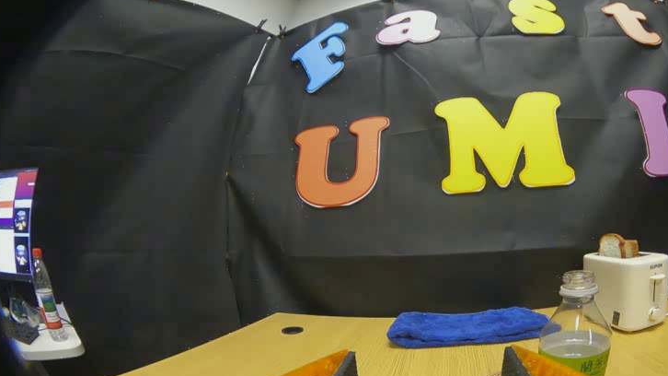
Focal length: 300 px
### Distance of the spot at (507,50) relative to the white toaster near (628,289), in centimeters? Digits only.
78.8

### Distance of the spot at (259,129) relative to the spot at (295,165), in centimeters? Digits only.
23.3

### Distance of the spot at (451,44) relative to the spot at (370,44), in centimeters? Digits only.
28.9

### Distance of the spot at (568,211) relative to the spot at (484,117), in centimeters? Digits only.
34.3

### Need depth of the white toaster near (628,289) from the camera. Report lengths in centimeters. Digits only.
26.5

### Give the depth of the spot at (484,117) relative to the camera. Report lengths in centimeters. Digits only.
66.6

